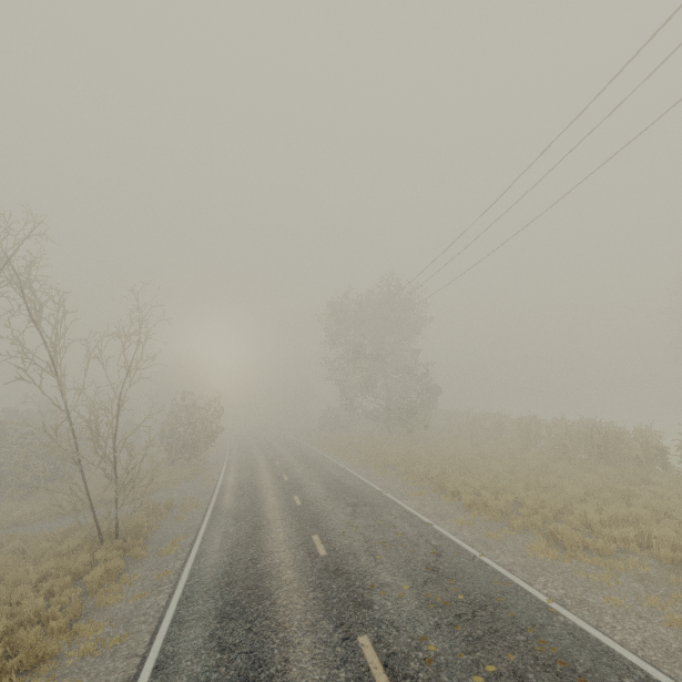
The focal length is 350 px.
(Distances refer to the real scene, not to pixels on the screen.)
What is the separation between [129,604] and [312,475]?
38.0 feet

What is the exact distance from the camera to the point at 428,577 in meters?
7.91

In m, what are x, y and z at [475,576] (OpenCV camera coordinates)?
(2.96, 5.22, 7.83)

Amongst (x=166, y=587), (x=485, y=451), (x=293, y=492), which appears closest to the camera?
(x=166, y=587)

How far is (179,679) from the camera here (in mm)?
5744

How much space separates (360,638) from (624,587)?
5.53m

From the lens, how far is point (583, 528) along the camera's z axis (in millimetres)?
10069

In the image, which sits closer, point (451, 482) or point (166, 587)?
point (166, 587)

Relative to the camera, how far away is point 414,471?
18207mm

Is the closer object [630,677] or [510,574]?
[630,677]

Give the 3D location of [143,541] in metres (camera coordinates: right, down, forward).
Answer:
(-7.17, 7.33, 12.82)

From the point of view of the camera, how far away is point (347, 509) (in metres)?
13.1

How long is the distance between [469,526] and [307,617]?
6.28 metres

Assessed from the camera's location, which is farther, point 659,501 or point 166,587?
point 659,501

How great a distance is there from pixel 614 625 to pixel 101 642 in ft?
31.7

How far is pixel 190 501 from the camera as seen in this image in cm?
1777

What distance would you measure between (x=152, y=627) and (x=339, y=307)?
28637 millimetres

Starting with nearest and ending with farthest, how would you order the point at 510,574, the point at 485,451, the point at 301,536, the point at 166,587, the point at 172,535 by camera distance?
the point at 510,574
the point at 166,587
the point at 301,536
the point at 172,535
the point at 485,451

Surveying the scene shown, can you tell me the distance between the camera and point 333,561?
9.05 meters

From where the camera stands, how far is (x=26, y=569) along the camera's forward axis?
36.9 ft

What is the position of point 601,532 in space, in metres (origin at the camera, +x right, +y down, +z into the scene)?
(7.05, 5.23, 9.63)
